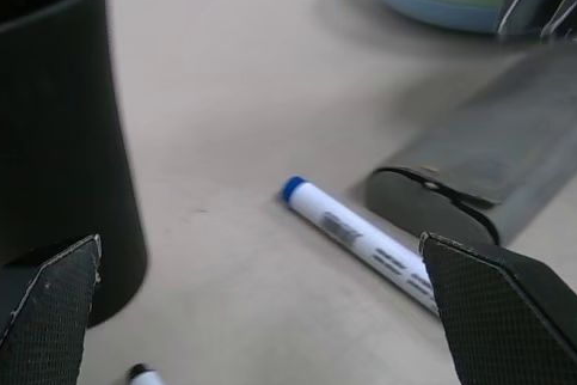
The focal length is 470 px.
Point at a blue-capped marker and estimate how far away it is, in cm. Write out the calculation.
Location: (378, 249)
Endpoints: (356, 255), (377, 227)
Apparent size = √((377 - 356)² + (255 - 227)²) = 35 px
Real size ≈ 1.4 cm
Distance = focal length · real size / apparent size = 470 · 1.4 / 35 = 18.8 cm
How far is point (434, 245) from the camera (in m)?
0.098
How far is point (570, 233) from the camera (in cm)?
19.4
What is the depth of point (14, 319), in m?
0.064
